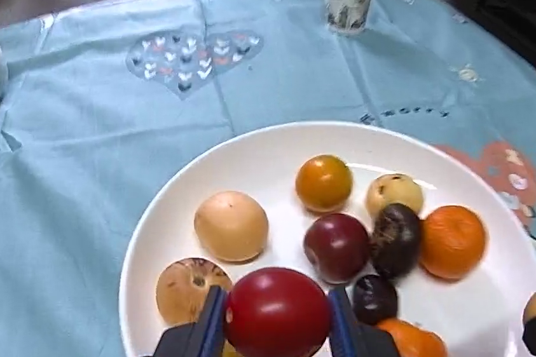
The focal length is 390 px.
Prompt: With two side-by-side cameras at this spot, which would have the bigger pixel offset between views: the red round fruit located at (x=278, y=316) or the paper cup?
Response: the red round fruit

Prompt: If a gradient fades the image to black at its bottom edge, which of the paper cup or the red round fruit located at (x=278, y=316) would be dimmed more?
Response: the red round fruit

Prompt: Going by the picture, should the light blue cloth located at (x=53, y=173) be shifted left or right to make it less off-centre?
Response: right

